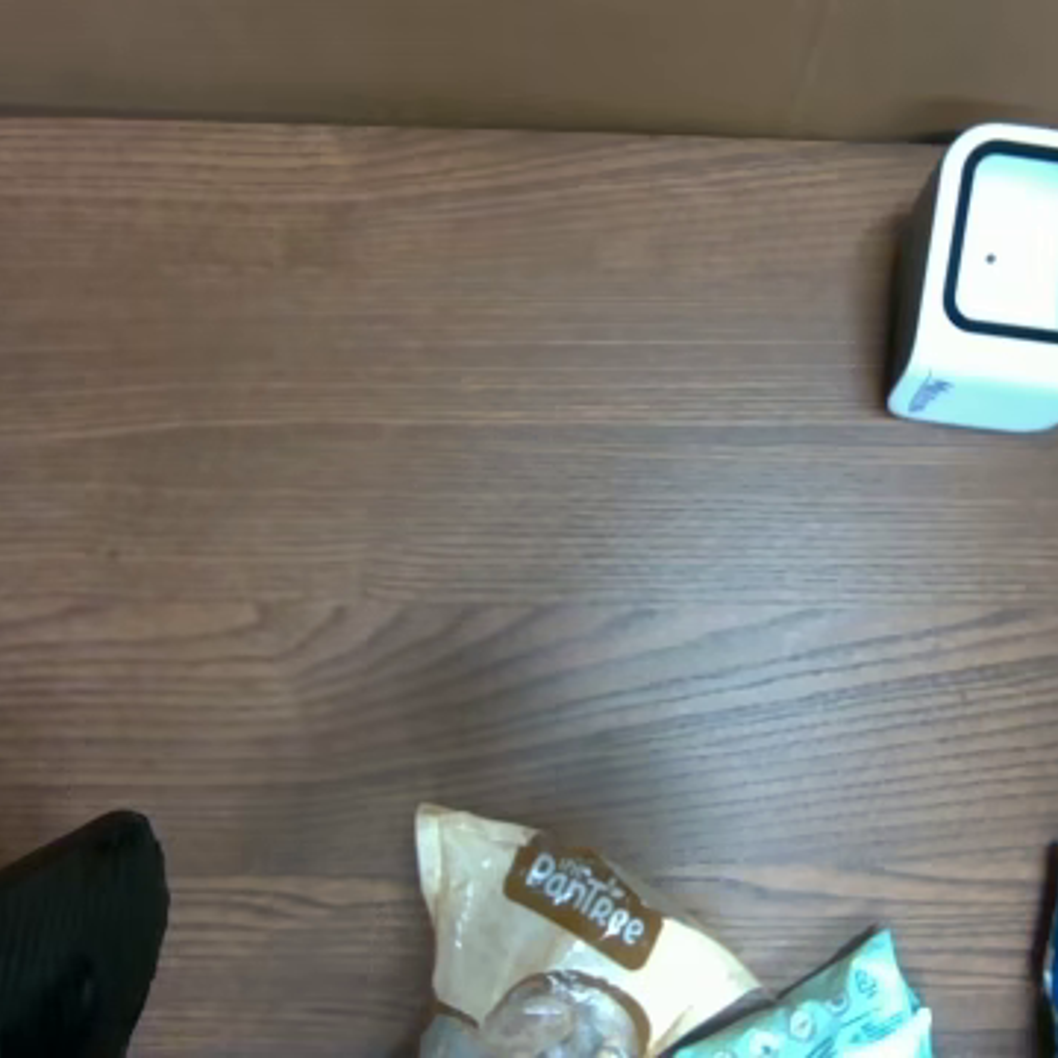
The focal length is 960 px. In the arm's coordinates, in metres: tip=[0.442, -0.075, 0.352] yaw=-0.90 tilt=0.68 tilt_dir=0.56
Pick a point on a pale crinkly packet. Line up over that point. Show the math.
Pale crinkly packet: at (580, 974)
Where the gripper would land: (579, 773)
Offset right in the image ≈ 0.002 m
Offset up in the image ≈ -0.077 m
Image right, in the arm's axes = (cos(yaw), sin(yaw)) = (cos(-0.90), sin(-0.90)) = (0.622, -0.783)
Image up, in the arm's axes = (-sin(yaw), cos(yaw)) = (0.783, 0.622)
Move = offset right * image right + offset up * image up = 0.002 * (0.622, -0.783) + (-0.077) * (0.783, 0.622) = (-0.059, -0.049) m
Target = tip + move = (0.442, -0.075) + (-0.059, -0.049) = (0.383, -0.124) m
Length of the move = sqrt((-0.059)^2 + (-0.049)^2) = 0.077 m
Lined up to begin with (within 0.02 m)? 0.077 >= 0.02, so no
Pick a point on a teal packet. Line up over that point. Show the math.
Teal packet: at (847, 1015)
Where the gripper would land: (579, 773)
Offset right in the image ≈ 0.116 m
Offset up in the image ≈ -0.098 m
Image right, in the arm's axes = (cos(yaw), sin(yaw)) = (cos(-0.90), sin(-0.90)) = (0.622, -0.783)
Image up, in the arm's axes = (-sin(yaw), cos(yaw)) = (0.783, 0.622)
Move = offset right * image right + offset up * image up = 0.116 * (0.622, -0.783) + (-0.098) * (0.783, 0.622) = (-0.005, -0.152) m
Target = tip + move = (0.442, -0.075) + (-0.005, -0.152) = (0.437, -0.227) m
Length of the move = sqrt((-0.005)^2 + (-0.152)^2) = 0.152 m
Lined up to begin with (within 0.02 m)? 0.152 >= 0.02, so no
